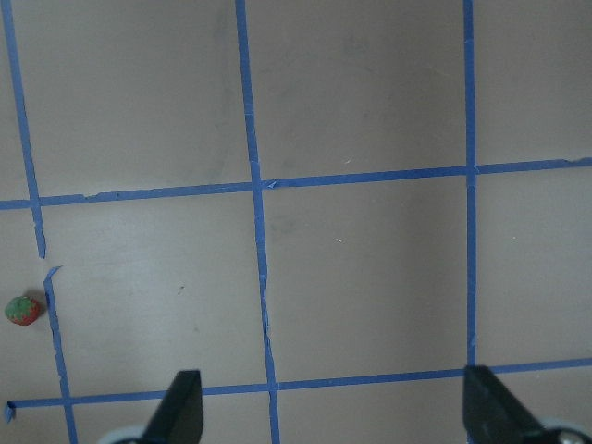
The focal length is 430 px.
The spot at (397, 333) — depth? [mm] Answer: roughly 499 millimetres
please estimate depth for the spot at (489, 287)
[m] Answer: roughly 0.492 metres
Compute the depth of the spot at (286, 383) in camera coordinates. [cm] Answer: roughly 50.7 centimetres
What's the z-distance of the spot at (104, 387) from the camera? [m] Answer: roughly 0.503 metres
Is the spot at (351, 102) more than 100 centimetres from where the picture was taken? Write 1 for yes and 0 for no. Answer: 0
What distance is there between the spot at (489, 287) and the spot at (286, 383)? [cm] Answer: roughly 26.1 centimetres
